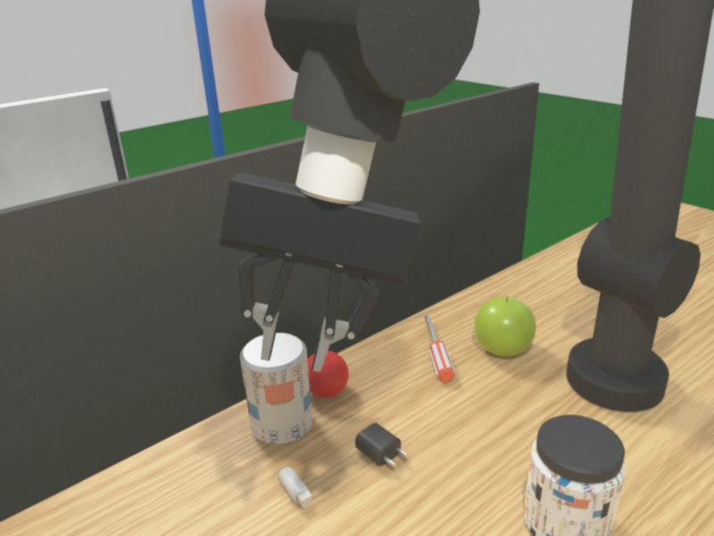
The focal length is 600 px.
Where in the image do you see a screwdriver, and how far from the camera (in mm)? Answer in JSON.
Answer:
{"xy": [439, 355], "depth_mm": 805}

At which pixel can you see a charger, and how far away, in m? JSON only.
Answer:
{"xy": [378, 444], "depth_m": 0.659}

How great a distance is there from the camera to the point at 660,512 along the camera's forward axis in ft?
1.957

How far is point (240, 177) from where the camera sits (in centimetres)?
38.6

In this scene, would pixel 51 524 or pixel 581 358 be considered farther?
pixel 581 358

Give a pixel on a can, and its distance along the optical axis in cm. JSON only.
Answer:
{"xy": [278, 389], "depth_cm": 65.8}

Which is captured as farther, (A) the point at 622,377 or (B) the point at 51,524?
(A) the point at 622,377

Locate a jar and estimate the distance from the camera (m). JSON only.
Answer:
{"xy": [574, 478], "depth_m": 0.513}

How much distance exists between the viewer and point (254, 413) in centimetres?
68.3

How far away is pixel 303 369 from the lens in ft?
2.209

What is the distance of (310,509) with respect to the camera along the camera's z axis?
0.615 m

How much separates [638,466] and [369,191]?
75.8 cm

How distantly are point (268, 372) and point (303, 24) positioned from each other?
15.64 inches

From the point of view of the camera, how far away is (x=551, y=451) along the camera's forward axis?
1.733ft

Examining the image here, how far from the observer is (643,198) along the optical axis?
24.50 inches

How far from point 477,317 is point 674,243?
0.880 ft

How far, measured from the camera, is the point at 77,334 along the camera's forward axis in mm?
948

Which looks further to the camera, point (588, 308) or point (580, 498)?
point (588, 308)

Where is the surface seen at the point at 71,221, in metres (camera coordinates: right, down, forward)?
(-0.417, -0.069, 0.885)

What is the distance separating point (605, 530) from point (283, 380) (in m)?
0.342

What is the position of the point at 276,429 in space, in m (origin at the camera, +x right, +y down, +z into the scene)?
(-0.091, 0.182, 0.683)
